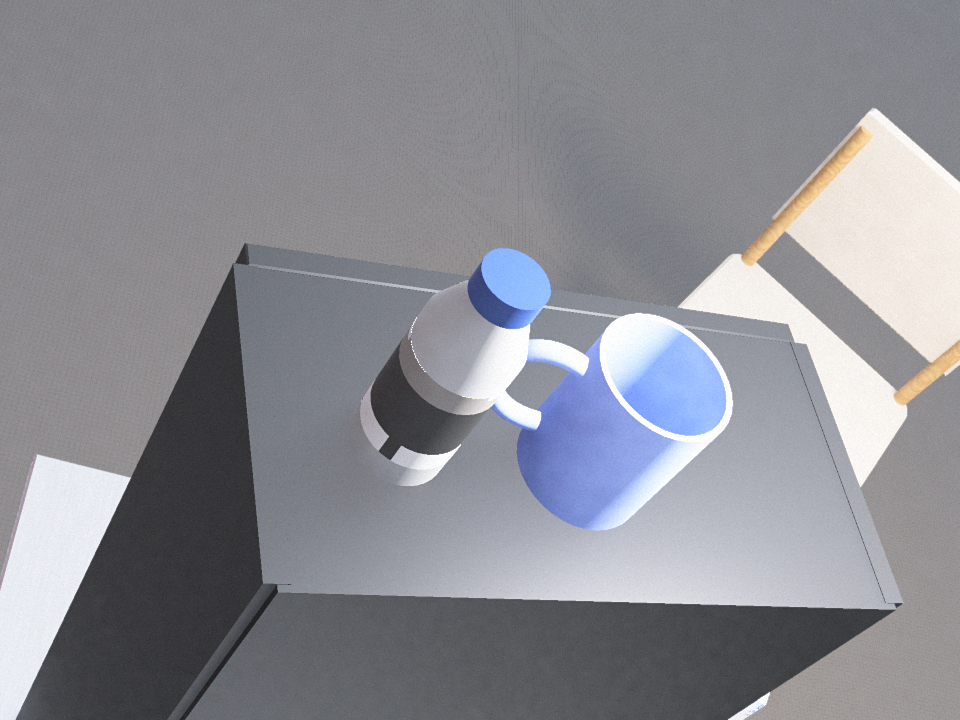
Not the pixel distance, the real one: how far is the bottle at pixel column 449, row 369 from pixel column 168, row 187?
[A] 86.1 in
[B] 125.2 in
[C] 182.0 in
=> A
Which lies at a shorter distance from the camera: pixel column 538, row 672 or the mug at pixel column 598, row 432?
[A] the mug at pixel column 598, row 432
[B] pixel column 538, row 672
=> A
depth from camera for the bottle at pixel column 449, row 369
[A] 34.2 in
[B] 56.4 in
[C] 93.2 in
[D] 20.7 in
=> D
